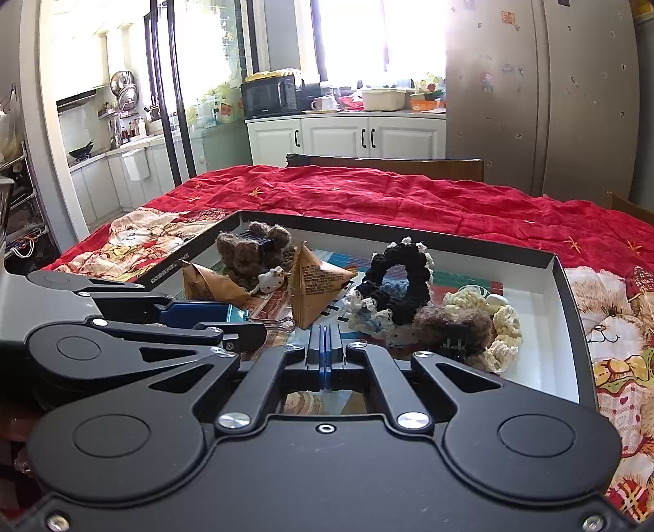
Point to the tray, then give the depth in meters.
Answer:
(561, 287), 0.175 meters

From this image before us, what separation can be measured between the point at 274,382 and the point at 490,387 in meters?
0.056

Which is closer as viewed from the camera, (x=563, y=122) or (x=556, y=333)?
(x=556, y=333)

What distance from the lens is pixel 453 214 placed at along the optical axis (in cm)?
34.9

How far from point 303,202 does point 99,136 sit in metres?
3.991

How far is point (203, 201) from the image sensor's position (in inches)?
19.13

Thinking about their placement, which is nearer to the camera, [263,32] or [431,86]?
[431,86]

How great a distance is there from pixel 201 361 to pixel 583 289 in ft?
0.976

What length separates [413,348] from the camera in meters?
0.181

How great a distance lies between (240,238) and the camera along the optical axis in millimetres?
256

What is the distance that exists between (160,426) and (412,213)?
35.7 cm

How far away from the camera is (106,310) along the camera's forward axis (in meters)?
0.144

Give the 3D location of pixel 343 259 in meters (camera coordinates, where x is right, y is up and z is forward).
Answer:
(0.017, -0.002, 0.278)

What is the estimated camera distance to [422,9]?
4.679 feet

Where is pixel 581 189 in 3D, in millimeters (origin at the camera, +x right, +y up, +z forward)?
(1067, 281, 908)

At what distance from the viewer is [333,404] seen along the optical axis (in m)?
0.156

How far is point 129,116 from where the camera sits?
2.931m

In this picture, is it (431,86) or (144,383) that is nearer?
(144,383)
